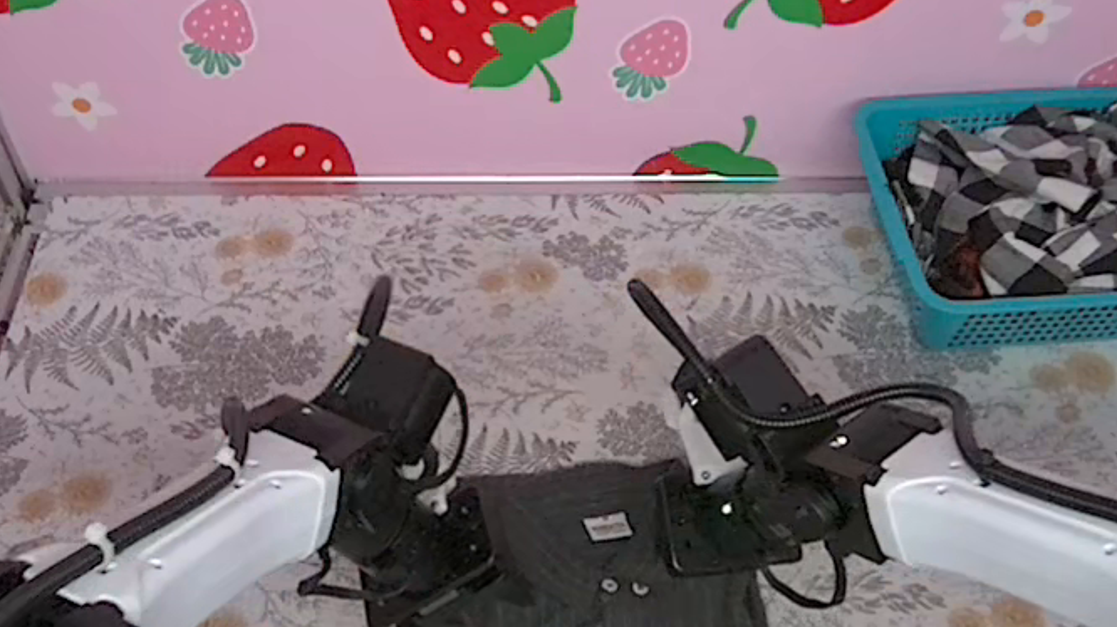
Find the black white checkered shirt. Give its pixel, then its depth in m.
(1005, 205), 1.079 m
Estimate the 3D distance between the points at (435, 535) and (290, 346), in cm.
37.8
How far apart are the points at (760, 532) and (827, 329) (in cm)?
39.9
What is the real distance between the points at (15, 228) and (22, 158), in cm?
7.2
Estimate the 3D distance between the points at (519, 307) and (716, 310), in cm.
18.4
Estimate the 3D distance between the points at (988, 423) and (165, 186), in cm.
83.3
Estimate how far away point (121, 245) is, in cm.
119.1
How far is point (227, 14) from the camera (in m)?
1.120
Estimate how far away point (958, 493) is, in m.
0.607
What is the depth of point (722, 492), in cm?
79.6
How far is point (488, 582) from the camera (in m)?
0.790
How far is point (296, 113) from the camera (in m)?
1.203
